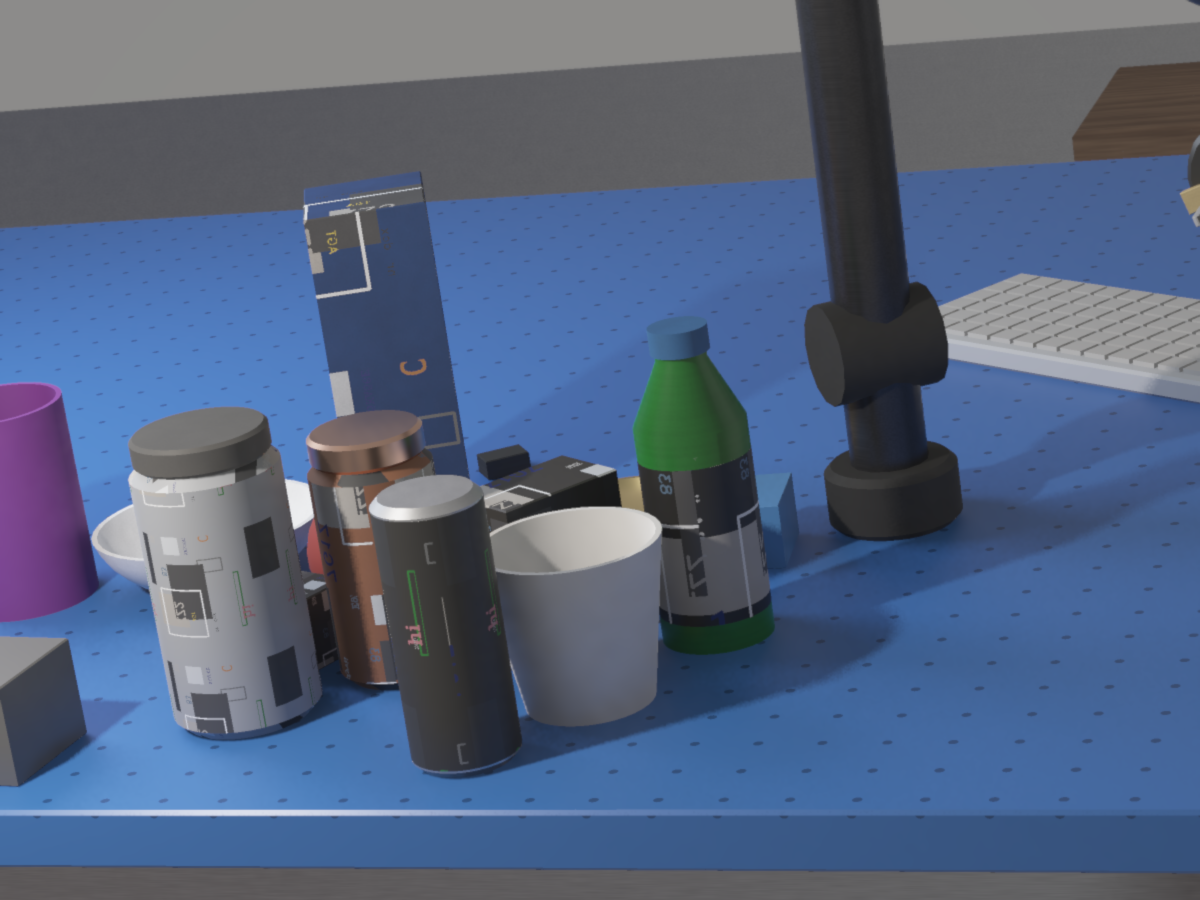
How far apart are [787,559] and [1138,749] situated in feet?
1.077

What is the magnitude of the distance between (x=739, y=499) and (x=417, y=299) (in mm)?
272

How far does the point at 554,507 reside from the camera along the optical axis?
1.697 metres

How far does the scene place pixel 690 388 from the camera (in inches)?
65.35

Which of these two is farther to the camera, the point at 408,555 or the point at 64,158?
the point at 64,158

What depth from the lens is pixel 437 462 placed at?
1888 millimetres

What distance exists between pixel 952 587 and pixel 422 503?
1.050 feet

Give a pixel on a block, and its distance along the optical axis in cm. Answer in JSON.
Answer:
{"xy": [503, 461], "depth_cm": 200.3}

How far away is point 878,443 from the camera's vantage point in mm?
1806

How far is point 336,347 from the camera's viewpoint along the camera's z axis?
6.115 ft

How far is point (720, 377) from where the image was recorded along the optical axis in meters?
1.673

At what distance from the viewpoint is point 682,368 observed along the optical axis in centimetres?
166.1

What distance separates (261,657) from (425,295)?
0.283 metres

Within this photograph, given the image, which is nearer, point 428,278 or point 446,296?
point 428,278

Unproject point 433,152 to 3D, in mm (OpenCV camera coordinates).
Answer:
(-292, -522, 5975)

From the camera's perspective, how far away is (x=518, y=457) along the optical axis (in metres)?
2.005

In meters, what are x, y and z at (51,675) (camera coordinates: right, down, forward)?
(-0.270, 0.111, 1.679)

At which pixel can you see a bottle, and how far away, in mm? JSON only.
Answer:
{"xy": [701, 497], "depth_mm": 1666}

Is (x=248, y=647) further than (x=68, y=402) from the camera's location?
No
